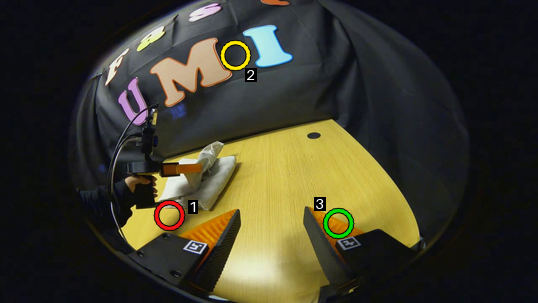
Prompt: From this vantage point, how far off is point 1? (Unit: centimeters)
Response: about 33.5 centimetres

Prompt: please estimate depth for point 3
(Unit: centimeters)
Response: about 10.1 centimetres

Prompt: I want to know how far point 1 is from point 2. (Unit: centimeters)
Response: about 77.1 centimetres

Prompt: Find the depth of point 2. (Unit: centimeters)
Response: about 42.1 centimetres

